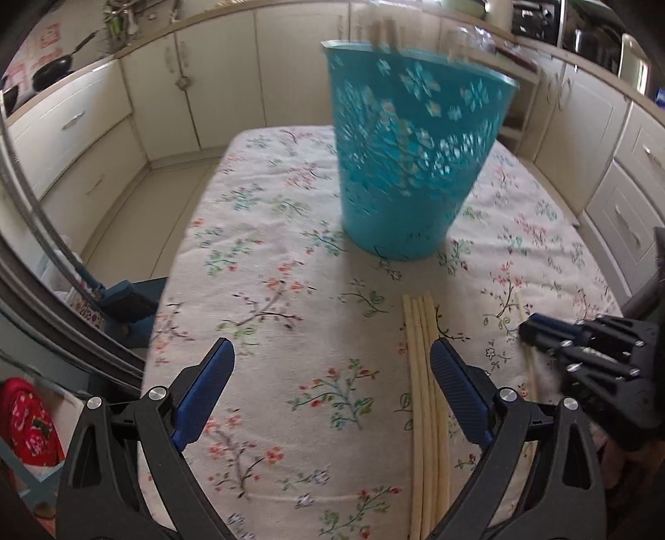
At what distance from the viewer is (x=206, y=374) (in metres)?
0.080

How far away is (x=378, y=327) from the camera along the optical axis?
0.571 ft

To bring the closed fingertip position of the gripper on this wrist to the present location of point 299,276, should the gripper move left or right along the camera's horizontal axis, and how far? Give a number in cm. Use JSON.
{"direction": "left", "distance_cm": 2.4}

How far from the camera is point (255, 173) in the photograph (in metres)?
0.286

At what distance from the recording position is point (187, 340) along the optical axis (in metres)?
0.161

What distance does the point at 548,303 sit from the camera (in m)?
0.178

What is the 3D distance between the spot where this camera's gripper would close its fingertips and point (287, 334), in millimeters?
49

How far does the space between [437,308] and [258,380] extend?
0.454 ft

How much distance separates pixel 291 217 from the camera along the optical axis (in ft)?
0.782

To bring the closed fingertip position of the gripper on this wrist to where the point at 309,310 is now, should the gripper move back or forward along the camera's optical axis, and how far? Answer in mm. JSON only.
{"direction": "forward", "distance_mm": 50}

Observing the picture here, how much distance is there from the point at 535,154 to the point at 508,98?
3.353 ft

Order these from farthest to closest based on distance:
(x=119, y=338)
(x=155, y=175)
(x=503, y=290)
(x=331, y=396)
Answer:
(x=155, y=175) > (x=119, y=338) > (x=503, y=290) > (x=331, y=396)

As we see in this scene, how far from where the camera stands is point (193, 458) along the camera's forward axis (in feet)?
0.360

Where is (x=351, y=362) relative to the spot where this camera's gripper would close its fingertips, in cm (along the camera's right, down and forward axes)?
(1.4, 2.5, 2.8)

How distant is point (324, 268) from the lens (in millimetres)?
204

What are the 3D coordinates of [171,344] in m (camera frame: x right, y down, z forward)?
(-0.118, 0.055, 0.157)

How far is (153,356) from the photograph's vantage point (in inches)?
5.91

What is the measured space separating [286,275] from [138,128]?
4.644 feet

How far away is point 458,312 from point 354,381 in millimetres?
96

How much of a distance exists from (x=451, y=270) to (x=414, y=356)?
0.089m

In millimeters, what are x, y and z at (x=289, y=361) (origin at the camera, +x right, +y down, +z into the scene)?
(-27, 59, 158)

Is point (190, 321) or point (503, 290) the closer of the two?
point (190, 321)

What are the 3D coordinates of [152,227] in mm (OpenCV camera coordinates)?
(-738, -179, 865)

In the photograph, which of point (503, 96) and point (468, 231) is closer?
point (503, 96)

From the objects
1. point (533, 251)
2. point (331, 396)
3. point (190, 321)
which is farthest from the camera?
point (533, 251)

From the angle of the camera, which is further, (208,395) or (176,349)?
(176,349)

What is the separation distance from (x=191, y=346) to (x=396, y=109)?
197 millimetres
